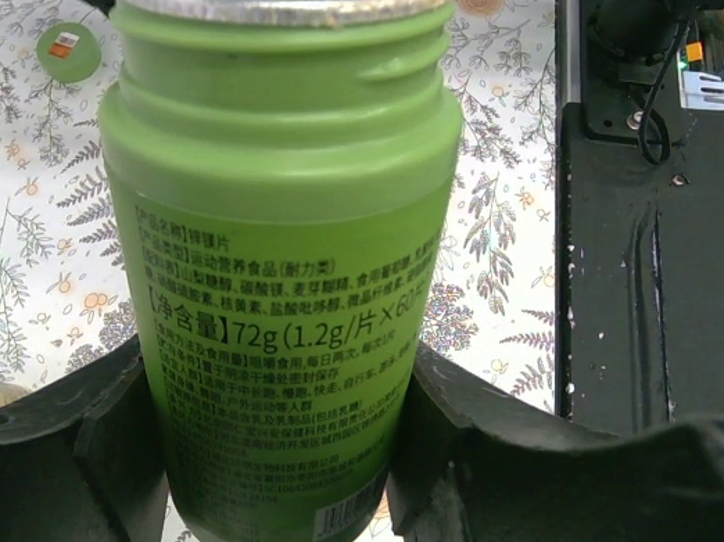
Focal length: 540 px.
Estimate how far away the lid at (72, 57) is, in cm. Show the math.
Actual span ≈ 5.3 cm
Opposite edges: (52, 26), (86, 78)
Span in pixels = √((86 - 52)² + (78 - 26)²) = 62 px
Distance = focal length · actual span / span in pixels = 540 · 5.3 / 62 = 46.2 cm
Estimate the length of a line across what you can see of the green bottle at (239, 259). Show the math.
Actual span ≈ 4.3 cm
Opposite edges: (125, 258), (433, 263)
Span in pixels = √((433 - 125)² + (263 - 258)²) = 308 px
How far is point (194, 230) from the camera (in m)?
0.06
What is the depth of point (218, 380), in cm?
7.8
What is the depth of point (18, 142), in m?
0.44
